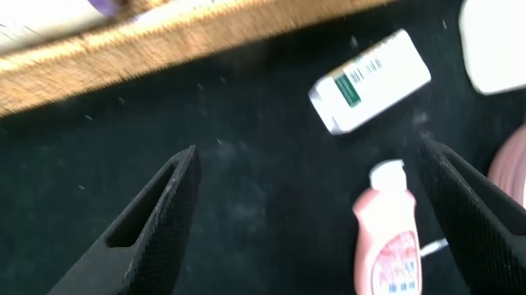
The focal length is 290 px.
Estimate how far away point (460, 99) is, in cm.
26.3
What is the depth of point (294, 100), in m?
0.25
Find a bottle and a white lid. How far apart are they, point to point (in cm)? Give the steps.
Bottle: pixel (387, 259), depth ≈ 22.9 cm
White lid: pixel (387, 176), depth ≈ 23.7 cm
Offset in the image plane ≈ 6.4 cm
Depth offset = 23.7 − 22.9 = 0.8 cm
Total distance = √(offset in the image plane² + depth offset²) = √(6.4² + 0.8²) = 6.4 cm
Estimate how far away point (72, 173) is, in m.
0.23
